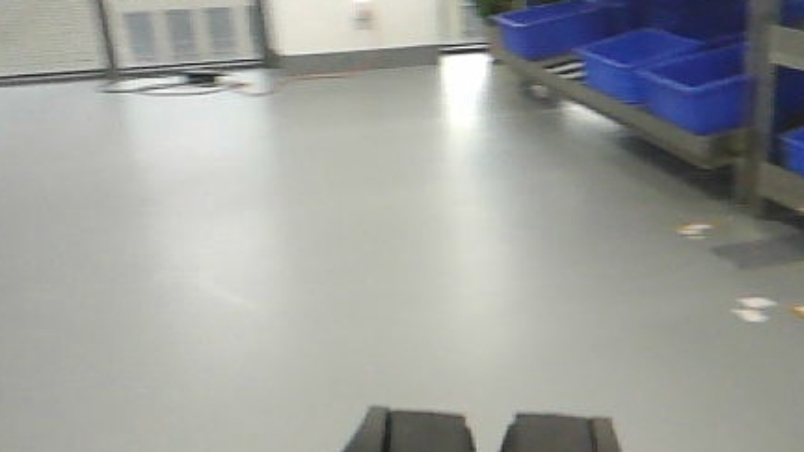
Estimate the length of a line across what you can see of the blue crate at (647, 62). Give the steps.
Physical size ≈ 38.5 cm
Edges: (586, 83), (701, 45)
Apparent size = √((701 − 586)² + (83 − 45)²) = 121 px
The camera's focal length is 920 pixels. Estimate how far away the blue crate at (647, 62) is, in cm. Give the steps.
Depth = focal length × physical size / apparent size = 920 × 38.5 / 121 = 292.7 cm
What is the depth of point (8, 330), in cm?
221.6
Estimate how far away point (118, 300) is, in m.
2.332
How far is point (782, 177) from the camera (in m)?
2.494
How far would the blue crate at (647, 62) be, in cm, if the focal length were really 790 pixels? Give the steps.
Depth = focal length × physical size / apparent size = 790 × 38.5 / 121 = 251.4 cm
